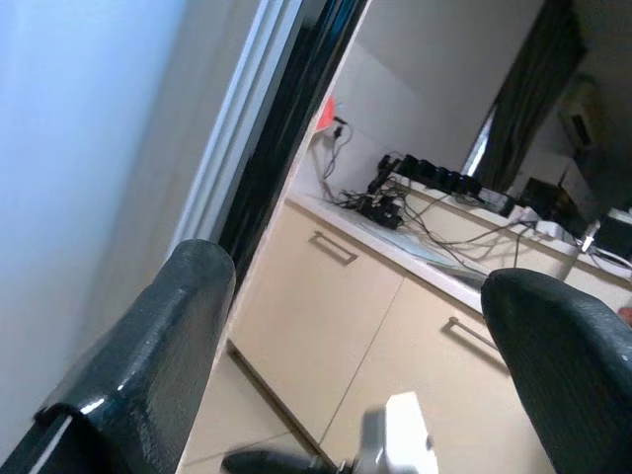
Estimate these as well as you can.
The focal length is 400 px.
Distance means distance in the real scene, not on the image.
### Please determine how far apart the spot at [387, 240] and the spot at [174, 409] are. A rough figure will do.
1149 mm

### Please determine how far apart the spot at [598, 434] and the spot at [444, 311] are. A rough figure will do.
1002 mm

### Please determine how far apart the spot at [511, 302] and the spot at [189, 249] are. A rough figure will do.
74 mm

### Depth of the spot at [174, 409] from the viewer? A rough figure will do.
67 mm

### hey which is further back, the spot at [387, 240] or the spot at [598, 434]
the spot at [387, 240]

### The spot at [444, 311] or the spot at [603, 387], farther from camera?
the spot at [444, 311]

